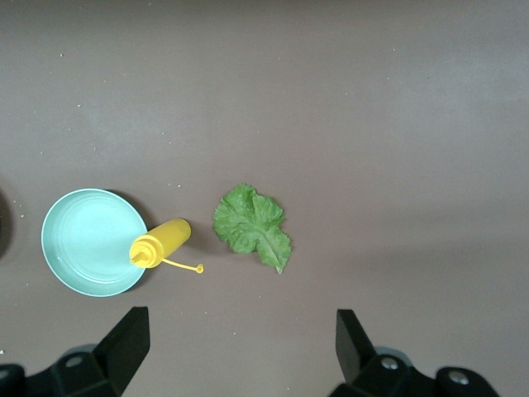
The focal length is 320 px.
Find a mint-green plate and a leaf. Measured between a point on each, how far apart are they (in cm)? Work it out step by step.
Mint-green plate: at (91, 227), depth ≈ 58.1 cm
Leaf: at (249, 218), depth ≈ 55.7 cm
Difference in the image plane ≈ 29.1 cm
Depth difference = 58.1 − 55.7 = 2.4 cm
Distance = √(difference in the image plane² + depth difference²) = √(29.1² + 2.4²) = 29.2 cm
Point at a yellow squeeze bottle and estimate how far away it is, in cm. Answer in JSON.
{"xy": [154, 246], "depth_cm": 43.5}
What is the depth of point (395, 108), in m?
0.529
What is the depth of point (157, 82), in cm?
54.5
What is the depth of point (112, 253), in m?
0.585
